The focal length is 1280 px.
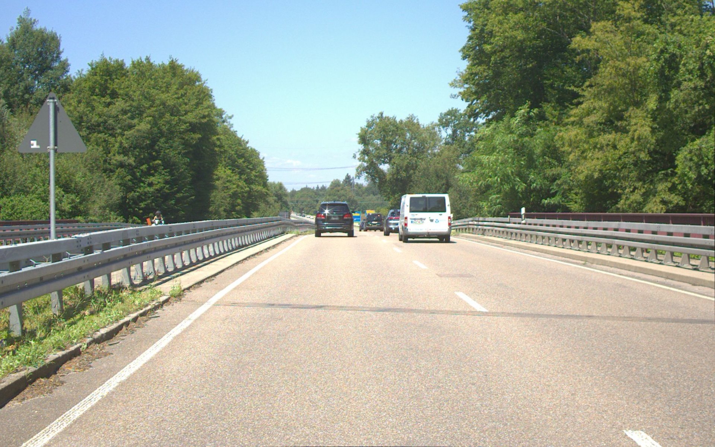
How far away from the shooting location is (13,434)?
26.1 feet

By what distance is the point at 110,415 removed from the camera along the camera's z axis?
28.7ft

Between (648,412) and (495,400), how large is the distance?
3.54ft

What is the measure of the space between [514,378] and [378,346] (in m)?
2.24

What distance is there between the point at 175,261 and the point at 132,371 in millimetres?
13620

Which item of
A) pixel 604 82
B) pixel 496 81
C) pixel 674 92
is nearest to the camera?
pixel 674 92

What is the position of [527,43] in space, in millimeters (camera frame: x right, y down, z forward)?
(8522, -8612, 63213)

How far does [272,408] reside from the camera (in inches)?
353

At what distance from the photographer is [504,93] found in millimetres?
68316

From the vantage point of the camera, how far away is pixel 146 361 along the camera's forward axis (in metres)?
11.5

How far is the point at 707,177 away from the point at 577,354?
37.9 meters

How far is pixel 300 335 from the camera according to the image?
13320 mm

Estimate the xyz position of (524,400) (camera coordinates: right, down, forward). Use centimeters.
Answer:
(122, 129, 917)

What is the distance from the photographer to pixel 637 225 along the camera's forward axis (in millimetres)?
29497

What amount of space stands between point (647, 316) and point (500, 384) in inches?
215

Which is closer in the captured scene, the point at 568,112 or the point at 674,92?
the point at 674,92

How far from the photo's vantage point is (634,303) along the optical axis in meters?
16.8

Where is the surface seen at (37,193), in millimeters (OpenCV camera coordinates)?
(-18548, -1485, 74459)

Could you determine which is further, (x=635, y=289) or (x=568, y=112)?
(x=568, y=112)

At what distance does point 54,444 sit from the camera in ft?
24.9

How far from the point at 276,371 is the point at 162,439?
2952mm

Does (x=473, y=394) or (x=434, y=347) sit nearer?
(x=473, y=394)

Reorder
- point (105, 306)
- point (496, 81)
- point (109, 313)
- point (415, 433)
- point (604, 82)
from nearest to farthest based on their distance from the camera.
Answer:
1. point (415, 433)
2. point (109, 313)
3. point (105, 306)
4. point (604, 82)
5. point (496, 81)
